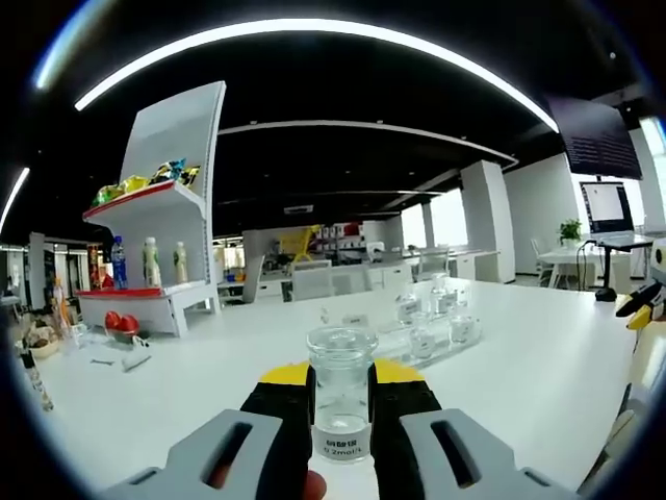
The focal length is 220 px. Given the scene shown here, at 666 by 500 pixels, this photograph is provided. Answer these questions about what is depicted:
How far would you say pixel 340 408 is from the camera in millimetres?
93

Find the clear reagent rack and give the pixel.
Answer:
[441,345]

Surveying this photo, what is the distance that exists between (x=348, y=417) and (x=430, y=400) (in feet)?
0.176

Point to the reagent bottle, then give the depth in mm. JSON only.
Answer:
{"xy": [340, 391], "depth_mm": 92}

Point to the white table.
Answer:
[541,365]

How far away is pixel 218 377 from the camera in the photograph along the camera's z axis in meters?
0.341

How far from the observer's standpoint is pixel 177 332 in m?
0.541

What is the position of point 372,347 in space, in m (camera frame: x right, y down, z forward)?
(0.015, 0.044, 0.096)

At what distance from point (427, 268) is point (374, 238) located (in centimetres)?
304.0

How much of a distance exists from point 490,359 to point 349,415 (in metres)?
0.363

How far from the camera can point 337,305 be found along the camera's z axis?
935 millimetres

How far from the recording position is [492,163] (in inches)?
139.05

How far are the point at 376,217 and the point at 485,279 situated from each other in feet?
10.410

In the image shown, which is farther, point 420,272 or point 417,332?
point 420,272

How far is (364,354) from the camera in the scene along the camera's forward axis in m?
0.092

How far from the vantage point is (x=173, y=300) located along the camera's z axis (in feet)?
1.786

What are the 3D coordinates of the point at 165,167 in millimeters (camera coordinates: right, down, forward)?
(-688, -340, 617)

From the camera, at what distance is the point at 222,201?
4804mm

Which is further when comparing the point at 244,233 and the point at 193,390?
the point at 244,233

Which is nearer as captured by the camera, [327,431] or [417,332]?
[327,431]
